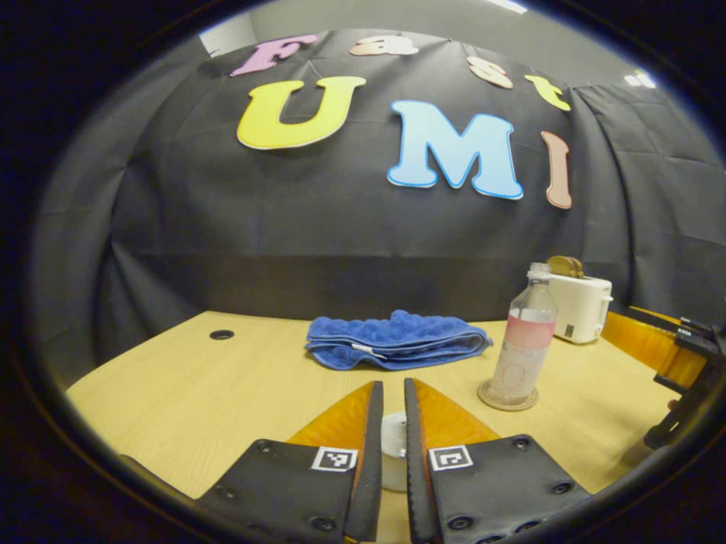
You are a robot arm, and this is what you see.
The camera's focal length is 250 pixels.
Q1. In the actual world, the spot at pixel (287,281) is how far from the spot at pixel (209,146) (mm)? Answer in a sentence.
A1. The real-world distance between the spot at pixel (287,281) and the spot at pixel (209,146) is approximately 533 millimetres.

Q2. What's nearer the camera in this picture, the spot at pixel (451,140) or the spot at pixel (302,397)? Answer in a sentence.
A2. Between the spot at pixel (451,140) and the spot at pixel (302,397), the lens is nearest to the spot at pixel (302,397).

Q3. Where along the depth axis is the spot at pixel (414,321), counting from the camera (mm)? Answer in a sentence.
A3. As far as I can tell, the spot at pixel (414,321) is 518 millimetres from the camera.

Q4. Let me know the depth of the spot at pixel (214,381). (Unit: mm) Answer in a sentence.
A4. From the viewpoint of this photo, the spot at pixel (214,381) is 297 millimetres away.

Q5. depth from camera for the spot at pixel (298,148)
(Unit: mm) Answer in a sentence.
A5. The distance between the camera and the spot at pixel (298,148) comes out to 553 millimetres.

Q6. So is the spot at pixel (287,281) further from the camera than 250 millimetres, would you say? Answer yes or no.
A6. Yes.

